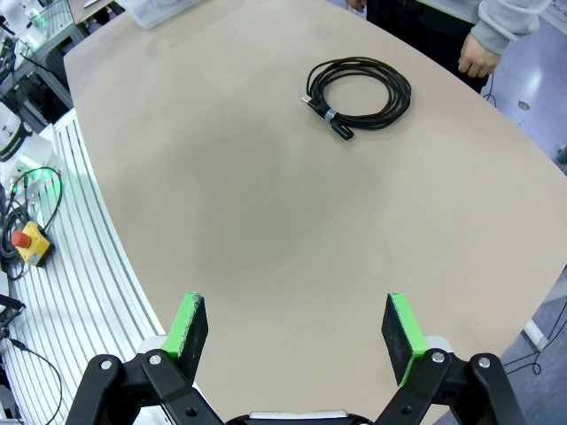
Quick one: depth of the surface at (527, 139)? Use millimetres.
Estimated at 393 millimetres.
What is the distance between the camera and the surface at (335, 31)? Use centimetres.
Somewhere near 53.7 centimetres.
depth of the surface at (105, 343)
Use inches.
Around 20.4 inches.
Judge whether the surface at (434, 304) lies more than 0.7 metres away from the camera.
No.
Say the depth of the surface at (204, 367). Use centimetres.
I'd estimate 34.3 centimetres.
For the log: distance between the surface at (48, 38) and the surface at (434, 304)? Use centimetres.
It's about 212.2 centimetres.
